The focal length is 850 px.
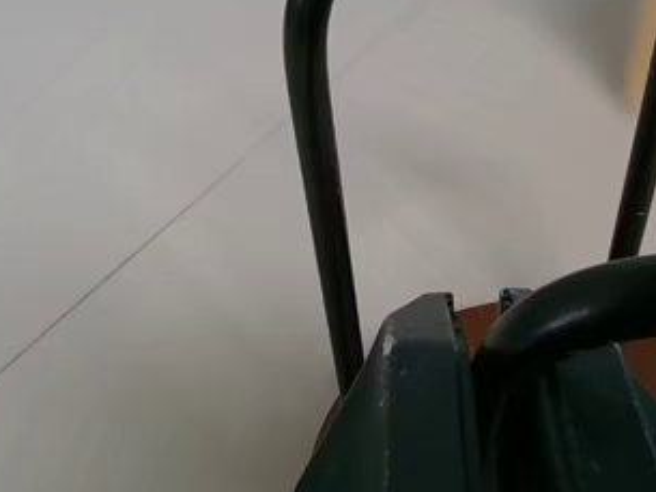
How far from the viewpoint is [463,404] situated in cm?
6.9

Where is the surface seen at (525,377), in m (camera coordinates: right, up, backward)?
(0.017, -0.011, -0.071)

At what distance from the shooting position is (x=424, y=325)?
7.9 cm

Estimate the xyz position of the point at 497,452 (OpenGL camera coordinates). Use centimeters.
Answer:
(1.5, -1.9, -7.5)

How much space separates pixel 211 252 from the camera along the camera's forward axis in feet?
0.85

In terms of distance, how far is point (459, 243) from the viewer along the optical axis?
26.1 cm

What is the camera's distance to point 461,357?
7.4 cm

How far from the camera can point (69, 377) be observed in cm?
23.0

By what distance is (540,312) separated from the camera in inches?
2.72

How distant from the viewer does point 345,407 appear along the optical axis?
0.07 meters

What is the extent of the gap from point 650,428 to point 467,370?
1.6cm

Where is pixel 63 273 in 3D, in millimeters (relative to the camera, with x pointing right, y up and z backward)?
(-77, -8, -254)

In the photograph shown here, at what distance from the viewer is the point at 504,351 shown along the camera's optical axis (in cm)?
7.1
